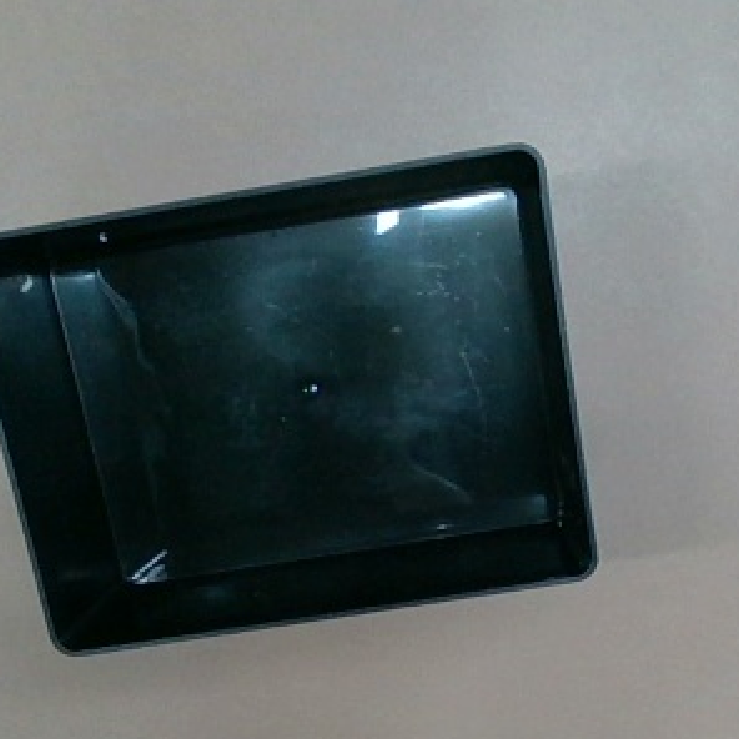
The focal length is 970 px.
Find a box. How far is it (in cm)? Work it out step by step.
Location: (8, 378)
Opposite edges: (245, 193), (315, 617)
Span in the image = sqrt((315 - 245)**2 + (617 - 193)**2) = 430 px
Actual span ~ 24.9 cm
Depth = focal length * actual span / span in the image = 970 * 24.9 / 430 = 56.2 cm
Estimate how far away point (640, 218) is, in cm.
60.7
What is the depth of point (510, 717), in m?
0.68
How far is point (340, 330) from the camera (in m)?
0.62
